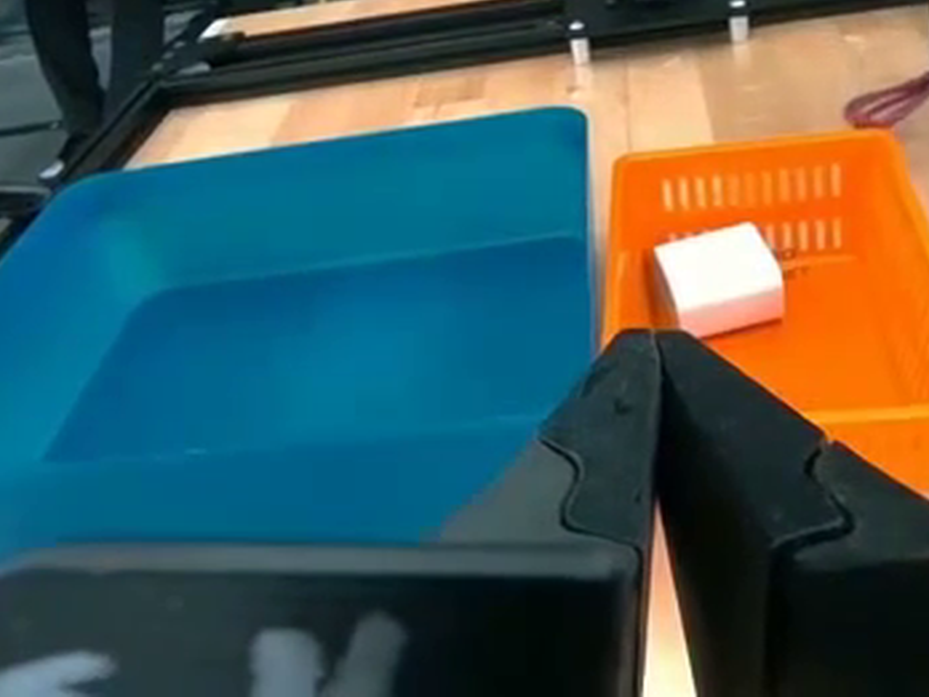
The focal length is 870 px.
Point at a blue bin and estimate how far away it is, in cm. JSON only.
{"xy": [268, 345], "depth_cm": 39.2}
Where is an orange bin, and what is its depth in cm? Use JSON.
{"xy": [868, 359], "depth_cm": 32.4}
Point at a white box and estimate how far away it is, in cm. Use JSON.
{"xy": [719, 271], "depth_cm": 34.1}
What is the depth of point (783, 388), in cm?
32.0
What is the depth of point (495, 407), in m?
0.340
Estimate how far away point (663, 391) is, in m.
0.087
